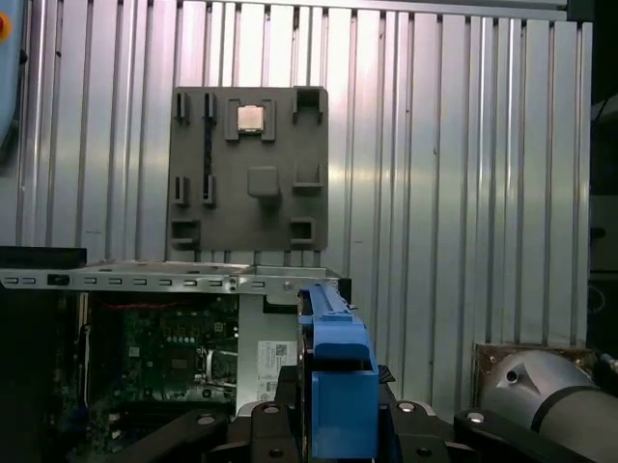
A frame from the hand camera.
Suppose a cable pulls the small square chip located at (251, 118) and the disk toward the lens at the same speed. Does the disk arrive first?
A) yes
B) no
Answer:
A)
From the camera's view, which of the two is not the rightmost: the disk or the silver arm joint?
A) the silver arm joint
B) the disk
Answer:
B)
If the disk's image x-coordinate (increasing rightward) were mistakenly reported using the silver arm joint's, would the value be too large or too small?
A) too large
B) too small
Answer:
A)
